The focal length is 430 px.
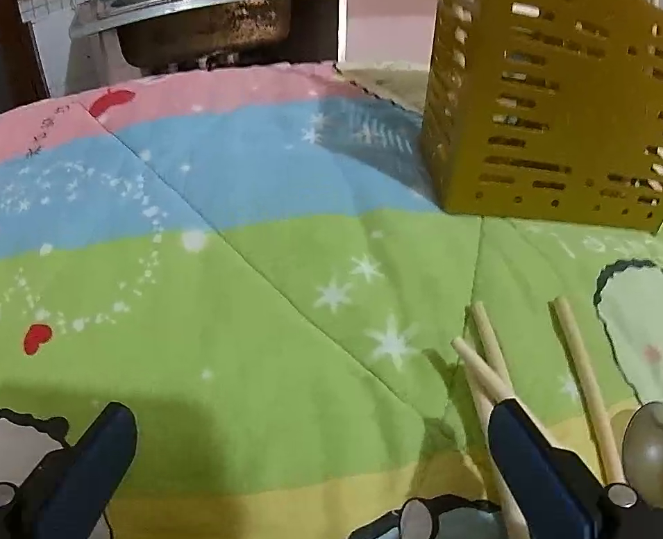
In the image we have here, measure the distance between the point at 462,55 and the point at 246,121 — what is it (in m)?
0.141

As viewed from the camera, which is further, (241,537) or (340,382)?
(340,382)

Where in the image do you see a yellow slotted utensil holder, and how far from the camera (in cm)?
[567,100], 16.4 cm

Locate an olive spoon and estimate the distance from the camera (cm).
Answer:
[654, 455], 11.1 cm

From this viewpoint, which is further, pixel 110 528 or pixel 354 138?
pixel 354 138

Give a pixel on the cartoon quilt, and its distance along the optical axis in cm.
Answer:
[207,288], 16.5 cm

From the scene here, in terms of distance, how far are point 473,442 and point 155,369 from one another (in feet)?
0.362

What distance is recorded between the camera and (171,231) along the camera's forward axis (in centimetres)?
18.8

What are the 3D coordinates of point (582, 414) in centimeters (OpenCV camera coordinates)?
(9.0, 5.0, 12.9)

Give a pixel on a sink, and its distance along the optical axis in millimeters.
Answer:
(199, 10), 806 millimeters

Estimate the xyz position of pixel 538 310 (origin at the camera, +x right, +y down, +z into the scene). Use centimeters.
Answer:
(8.5, 1.6, 16.2)

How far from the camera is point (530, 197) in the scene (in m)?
0.202

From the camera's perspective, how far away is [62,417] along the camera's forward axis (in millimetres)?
122

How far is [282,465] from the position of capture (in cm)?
11.9

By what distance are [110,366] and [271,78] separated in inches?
9.66

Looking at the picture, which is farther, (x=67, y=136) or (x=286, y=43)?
(x=286, y=43)

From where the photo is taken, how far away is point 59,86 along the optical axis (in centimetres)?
113.7

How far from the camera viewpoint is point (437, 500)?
0.111m

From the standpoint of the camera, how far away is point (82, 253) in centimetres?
17.6

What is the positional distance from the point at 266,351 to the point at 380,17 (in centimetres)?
109.9

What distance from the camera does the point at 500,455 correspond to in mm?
99
